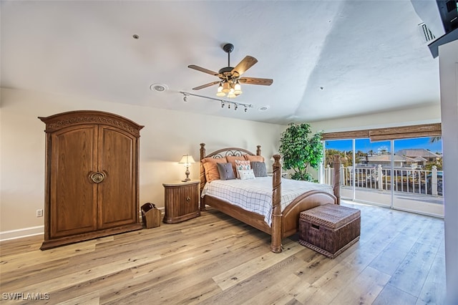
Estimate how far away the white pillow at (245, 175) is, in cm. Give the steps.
Endpoints: (238, 175), (254, 174)
Real size ≈ 38.0 cm
Apparent size = √((254 − 238)² + (175 − 174)²) = 16 px
Focal length ≈ 170 px
Distance = focal length × real size / apparent size = 170 × 38.0 / 16 = 403.8 cm
